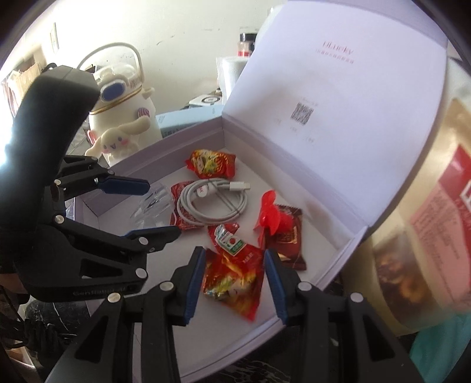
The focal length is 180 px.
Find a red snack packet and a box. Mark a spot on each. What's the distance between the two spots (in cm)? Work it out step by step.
Red snack packet: pixel (208, 164), depth ≈ 20.7 cm
Box: pixel (327, 118), depth ≈ 13.6 cm
Offset in the image plane ≈ 11.9 cm
Depth offset = 20.7 - 13.6 = 7.1 cm
Straight-line distance = √(offset in the image plane² + depth offset²) = √(11.9² + 7.1²) = 13.9 cm
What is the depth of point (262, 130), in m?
0.19
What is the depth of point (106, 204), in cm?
20.0
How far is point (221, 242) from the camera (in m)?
0.16
